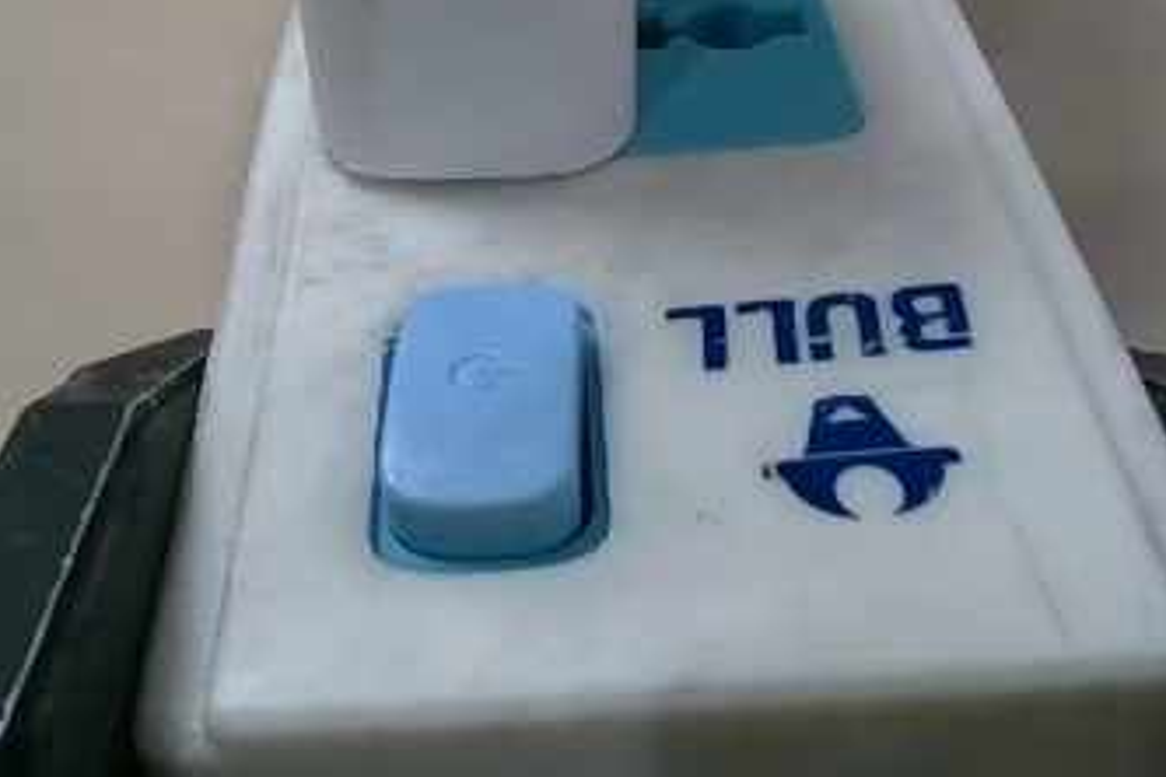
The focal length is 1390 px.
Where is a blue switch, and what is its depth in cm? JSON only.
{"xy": [491, 383], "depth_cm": 7.4}
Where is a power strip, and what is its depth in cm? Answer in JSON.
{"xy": [901, 631], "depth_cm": 6.6}
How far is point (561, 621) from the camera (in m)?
0.067
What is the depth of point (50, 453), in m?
0.073
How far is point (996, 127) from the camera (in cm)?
9.4
